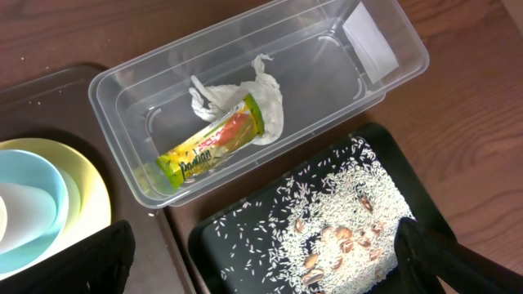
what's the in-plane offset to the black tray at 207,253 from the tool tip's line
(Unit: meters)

0.062 m left, 0.176 m down

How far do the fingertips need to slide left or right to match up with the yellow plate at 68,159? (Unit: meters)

0.217 m left

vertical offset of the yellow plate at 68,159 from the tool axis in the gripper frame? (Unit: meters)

0.066 m down

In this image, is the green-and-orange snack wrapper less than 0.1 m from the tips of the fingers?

Nope

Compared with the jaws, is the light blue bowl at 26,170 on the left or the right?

Left

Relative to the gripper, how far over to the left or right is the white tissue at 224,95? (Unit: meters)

0.043 m left

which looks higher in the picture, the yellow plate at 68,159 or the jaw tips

The yellow plate at 68,159

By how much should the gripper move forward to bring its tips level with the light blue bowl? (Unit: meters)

0.158 m

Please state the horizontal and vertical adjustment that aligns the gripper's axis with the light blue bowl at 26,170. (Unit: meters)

0.237 m left, 0.062 m down

